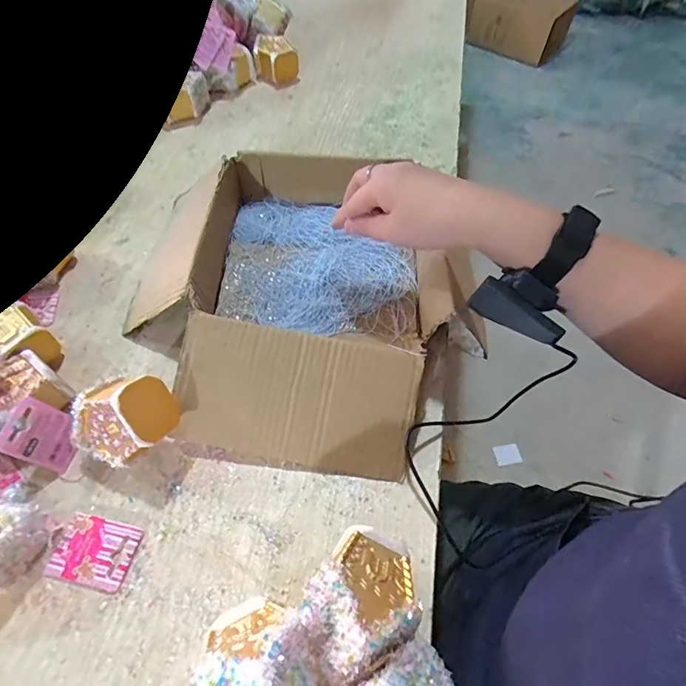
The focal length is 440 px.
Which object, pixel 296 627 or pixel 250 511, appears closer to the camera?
pixel 296 627

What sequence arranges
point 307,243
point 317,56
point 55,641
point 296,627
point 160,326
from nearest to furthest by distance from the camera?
point 296,627 < point 55,641 < point 160,326 < point 307,243 < point 317,56

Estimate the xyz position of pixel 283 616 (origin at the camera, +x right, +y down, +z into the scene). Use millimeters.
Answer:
(-36, 166, 264)

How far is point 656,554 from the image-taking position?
17.9 cm

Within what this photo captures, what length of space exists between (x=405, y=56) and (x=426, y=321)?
1.987ft

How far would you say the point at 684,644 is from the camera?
14.8 cm

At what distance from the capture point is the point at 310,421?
378 mm

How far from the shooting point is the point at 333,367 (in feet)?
1.249

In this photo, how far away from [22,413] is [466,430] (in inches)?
38.26

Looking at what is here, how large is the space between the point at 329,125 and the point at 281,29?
0.745ft

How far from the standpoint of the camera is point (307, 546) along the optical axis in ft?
1.124

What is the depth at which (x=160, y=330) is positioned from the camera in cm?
45.4

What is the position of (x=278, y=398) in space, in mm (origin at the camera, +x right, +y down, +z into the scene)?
(-56, 49, 379)

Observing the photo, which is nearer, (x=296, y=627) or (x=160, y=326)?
(x=296, y=627)

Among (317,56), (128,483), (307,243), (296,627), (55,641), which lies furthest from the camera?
(317,56)

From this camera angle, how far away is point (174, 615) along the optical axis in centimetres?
31.7

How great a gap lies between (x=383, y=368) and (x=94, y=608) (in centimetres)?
28.3

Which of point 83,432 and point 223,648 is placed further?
point 83,432

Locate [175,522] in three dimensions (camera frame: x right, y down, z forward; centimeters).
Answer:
(-13.5, 14.5, 35.1)

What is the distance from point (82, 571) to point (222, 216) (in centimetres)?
36.1

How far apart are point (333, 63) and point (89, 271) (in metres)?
0.538

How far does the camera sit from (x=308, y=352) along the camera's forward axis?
1.252 feet

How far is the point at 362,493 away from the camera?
14.44 inches
